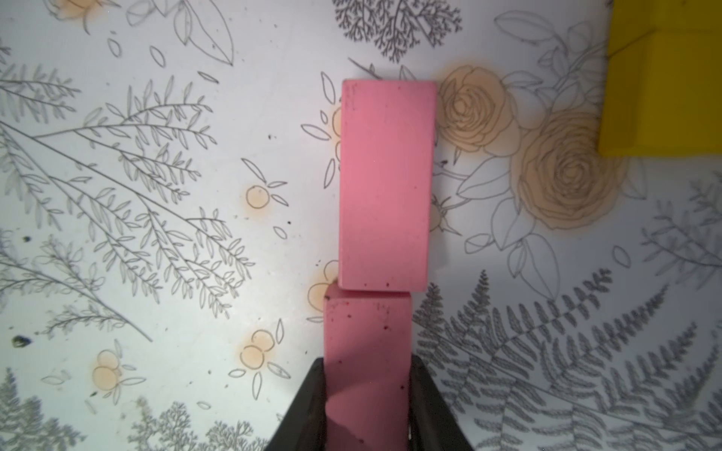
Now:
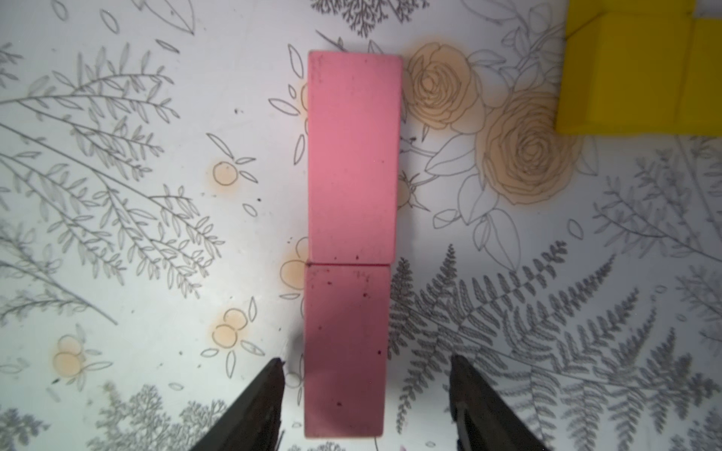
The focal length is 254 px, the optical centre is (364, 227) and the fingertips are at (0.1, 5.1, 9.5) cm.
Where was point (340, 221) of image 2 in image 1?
[370, 247]
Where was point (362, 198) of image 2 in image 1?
[394, 224]
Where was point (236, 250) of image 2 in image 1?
[265, 272]
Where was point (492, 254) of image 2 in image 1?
[528, 281]
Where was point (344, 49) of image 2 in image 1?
[376, 75]
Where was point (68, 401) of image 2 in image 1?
[103, 414]
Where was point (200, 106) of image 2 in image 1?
[236, 132]
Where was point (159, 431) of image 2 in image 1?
[186, 449]
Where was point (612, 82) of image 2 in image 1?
[667, 102]
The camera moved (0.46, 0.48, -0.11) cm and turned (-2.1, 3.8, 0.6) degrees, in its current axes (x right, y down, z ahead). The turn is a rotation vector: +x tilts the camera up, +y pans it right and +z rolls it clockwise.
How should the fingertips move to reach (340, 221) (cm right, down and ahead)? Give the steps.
Match in image 1: (370, 247)
Lens distortion: small, but non-square pixels can throw off triangulation
Estimated depth ≈ 8.2 cm
Right of the camera = (x - centre x) · depth / focal length = (340 - 364) · 8.2 / 254 = -0.8 cm
Down from the camera = (y - centre y) · depth / focal length = (221 - 227) · 8.2 / 254 = -0.2 cm
From the fingertips = (right, down, depth) - fingertips = (-0.8, -0.2, 8.2) - (0.1, 5.1, 9.5) = (-0.9, -5.3, -1.3) cm
Is that point where the fingertips would close? no
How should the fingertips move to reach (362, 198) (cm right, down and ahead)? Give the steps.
Match in image 1: (394, 224)
Lens distortion: small
Corrected for the turn = (394, 224) rotated by (2.1, -3.8, -0.6) degrees = (377, 214)
Shift in y = 214 - 198 = 16 px
Pixels from centre = 214 - 227 = -13 px
Depth = (focal length · move down - pixels from centre · move ahead) / shift = (254 · 0.48 - (-13) · (-0.11)) / 16 = (121.92 - 1.43) / 16 = 120.49 / 16 = 7.5 cm
Right of the camera = (x - centre x) · depth / focal length = (362 - 364) · 7.5 / 254 = -0.1 cm
Down from the camera = (y - centre y) · depth / focal length = (198 - 227) · 7.5 / 254 = -0.9 cm
From the fingertips = (right, down, depth) - fingertips = (-0.1, -0.9, 7.5) - (0.1, 5.1, 9.5) = (-0.2, -6.0, -2.0) cm
Is that point where the fingertips would close? no
